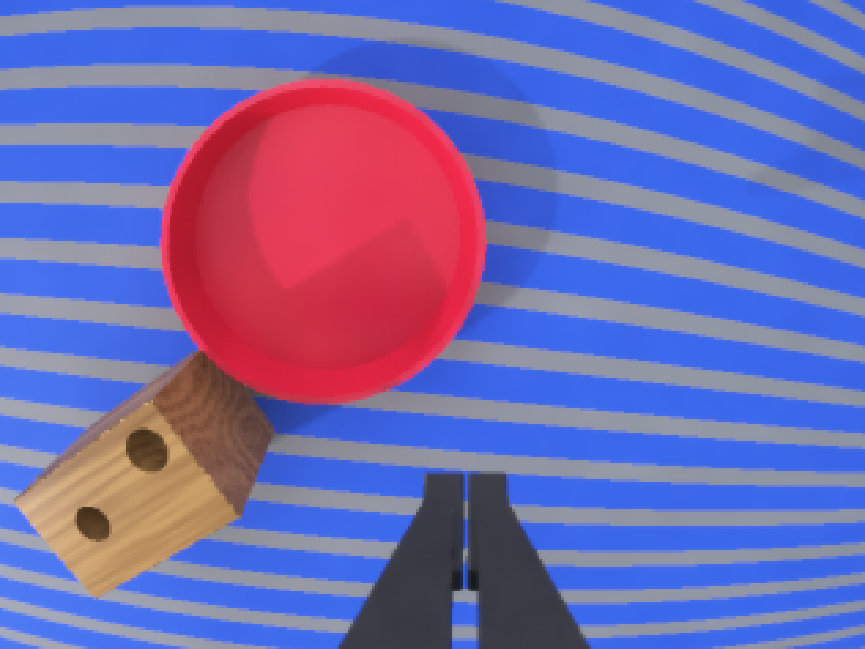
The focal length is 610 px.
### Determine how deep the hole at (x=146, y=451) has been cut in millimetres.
Around 18 mm.

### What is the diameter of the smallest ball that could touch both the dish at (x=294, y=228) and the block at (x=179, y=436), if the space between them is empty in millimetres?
Around 5 mm.

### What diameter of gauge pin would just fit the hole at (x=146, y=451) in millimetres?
Around 16 mm.

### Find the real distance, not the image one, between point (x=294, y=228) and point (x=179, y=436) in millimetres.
Around 101 mm.

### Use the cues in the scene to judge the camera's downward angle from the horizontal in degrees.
Around 76 deg.

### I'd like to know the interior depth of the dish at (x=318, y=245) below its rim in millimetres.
Around 26 mm.

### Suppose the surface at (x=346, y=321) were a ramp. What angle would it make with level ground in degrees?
Around 0 deg.

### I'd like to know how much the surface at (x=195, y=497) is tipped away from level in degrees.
Around 0 deg.

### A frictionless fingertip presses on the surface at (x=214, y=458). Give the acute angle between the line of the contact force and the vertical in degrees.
Around 89 deg.

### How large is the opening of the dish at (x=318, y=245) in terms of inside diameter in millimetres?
Around 118 mm.

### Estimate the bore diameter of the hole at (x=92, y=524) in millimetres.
Around 15 mm.

